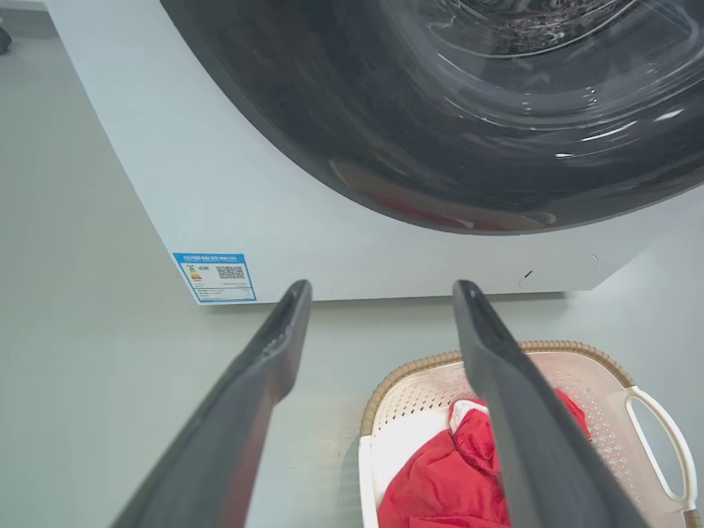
How long would a straight line from pixel (576, 59) to pixel (139, 32) be?
a) 0.142m b) 0.632m c) 1.331m d) 0.300m
d) 0.300m

What is the distance between the camera and pixel (581, 318)?
a) 1.485m b) 0.610m c) 0.951m
b) 0.610m

Between pixel (581, 318) and pixel (52, 114), how far is it?
a) 1.042m b) 1.572m
a) 1.042m

How far does pixel (139, 32) lie from the point of view of this shot?
a) 0.217m b) 0.324m
a) 0.217m

